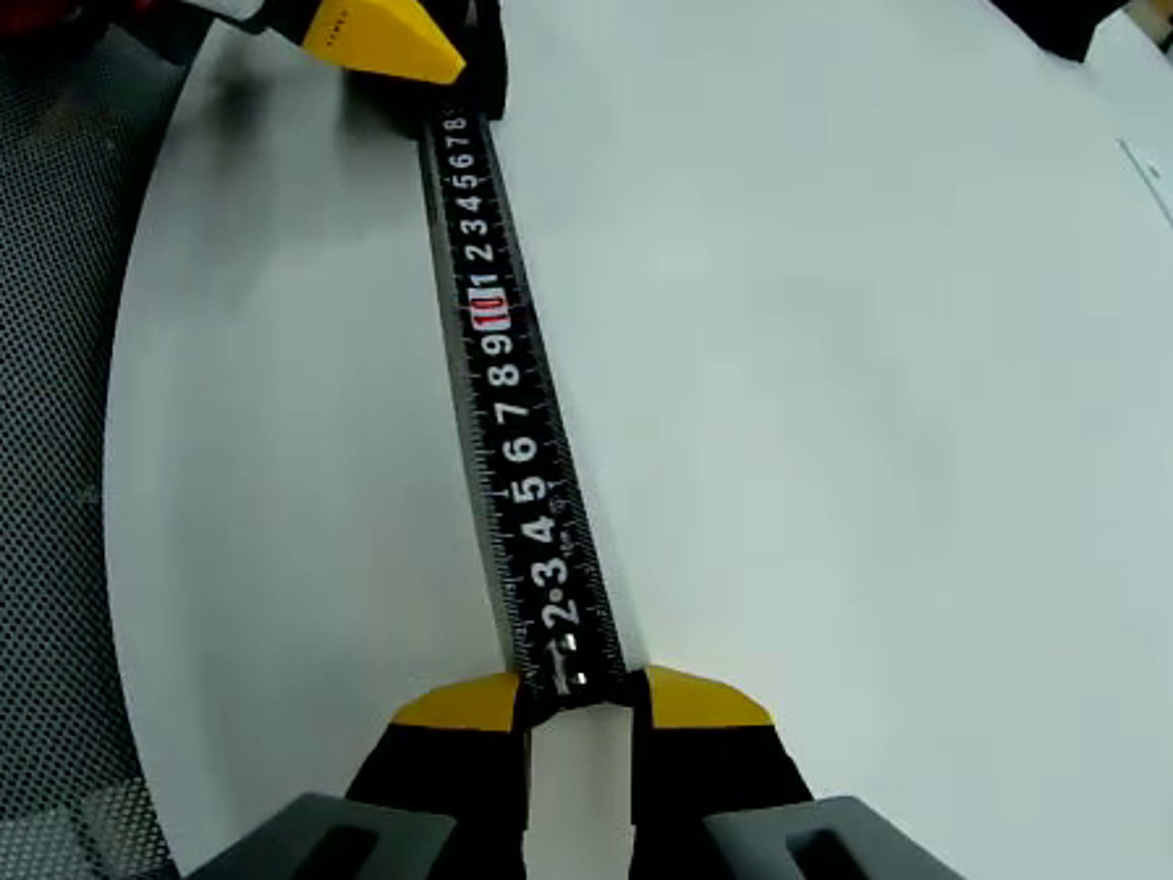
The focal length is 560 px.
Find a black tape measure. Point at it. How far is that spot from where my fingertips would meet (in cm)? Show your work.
Where the fingertips would meet: pixel (597, 648), depth ≈ 12.5 cm
Black tape measure: pixel (527, 491), depth ≈ 12.4 cm
Forward = object depth − fingertip depth = 12.4 − 12.5 = -0.1 cm
Right of the fingertips ≈ -1.6 cm
Down from the fingertips ≈ -4.0 cm
Total distance = √(forward² + right² + down²) = √((-0.1)² + (-1.6)² + (-4.0)²) = 4.3 cm
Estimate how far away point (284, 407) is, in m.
0.146
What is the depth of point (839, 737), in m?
0.119
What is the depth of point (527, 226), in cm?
16.4
